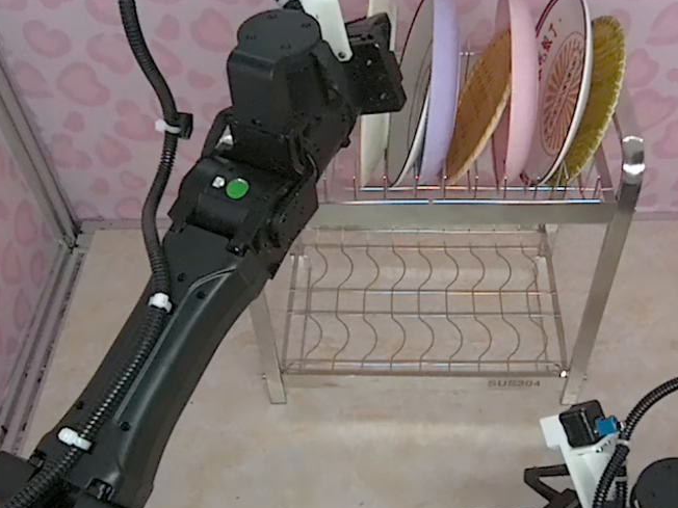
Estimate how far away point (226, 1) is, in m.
0.985
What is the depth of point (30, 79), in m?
1.059
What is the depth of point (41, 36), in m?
1.016
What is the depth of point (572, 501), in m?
0.659
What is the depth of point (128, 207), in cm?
123.5
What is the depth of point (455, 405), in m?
1.016
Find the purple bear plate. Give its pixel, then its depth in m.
(446, 56), 0.699 m
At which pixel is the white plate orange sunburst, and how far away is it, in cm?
(562, 42), 82.3 cm
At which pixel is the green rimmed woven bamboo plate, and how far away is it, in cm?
(609, 73), 72.6 cm
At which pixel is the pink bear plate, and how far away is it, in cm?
(510, 162), 74.4 cm
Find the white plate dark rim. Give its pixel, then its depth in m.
(414, 163), 0.740 m
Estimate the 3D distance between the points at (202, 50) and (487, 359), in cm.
55.7
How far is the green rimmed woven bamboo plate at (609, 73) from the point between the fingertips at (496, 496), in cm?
41.1
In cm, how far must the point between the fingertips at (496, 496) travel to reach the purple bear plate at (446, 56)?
40.9
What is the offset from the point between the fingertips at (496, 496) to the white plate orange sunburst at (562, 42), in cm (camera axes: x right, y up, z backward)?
8.0, 45.7, -8.8
